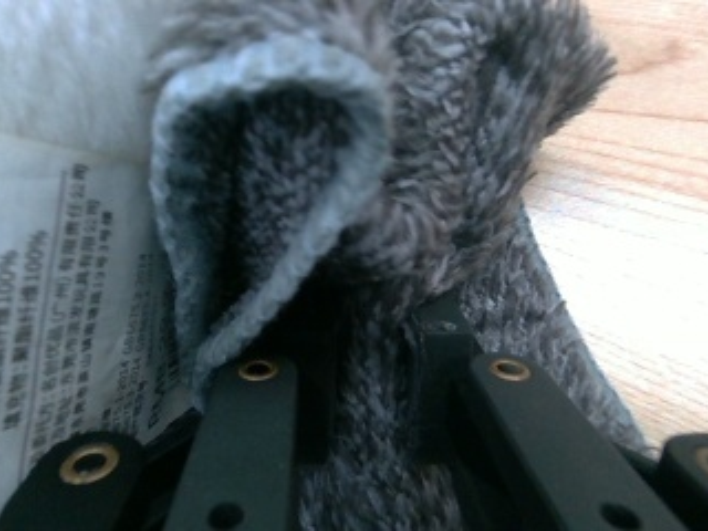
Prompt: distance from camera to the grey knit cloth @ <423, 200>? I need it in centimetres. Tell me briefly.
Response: Approximately 8.2cm.

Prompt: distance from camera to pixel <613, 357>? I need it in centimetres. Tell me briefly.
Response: Approximately 10.8cm.

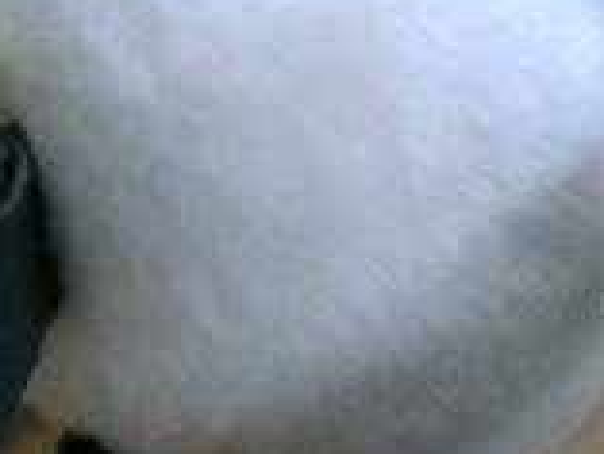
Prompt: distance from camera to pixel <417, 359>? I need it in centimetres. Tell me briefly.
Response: Approximately 9.9cm.

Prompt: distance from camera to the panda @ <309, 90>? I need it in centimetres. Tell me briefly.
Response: Approximately 8.8cm.

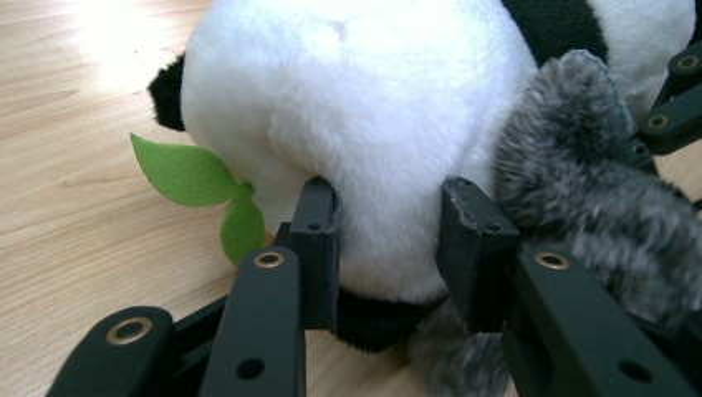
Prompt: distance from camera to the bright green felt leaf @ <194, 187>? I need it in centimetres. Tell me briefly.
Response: Approximately 11.8cm.

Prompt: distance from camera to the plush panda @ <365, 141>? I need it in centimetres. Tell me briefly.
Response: Approximately 9.1cm.

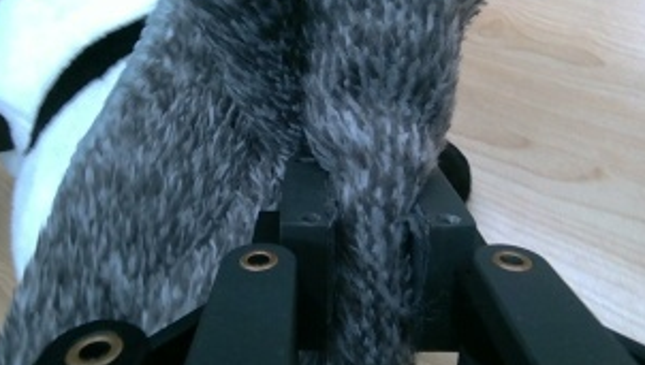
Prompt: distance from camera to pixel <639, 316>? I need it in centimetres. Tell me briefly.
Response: Approximately 18.4cm.

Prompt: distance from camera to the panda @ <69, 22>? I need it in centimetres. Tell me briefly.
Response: Approximately 19.0cm.

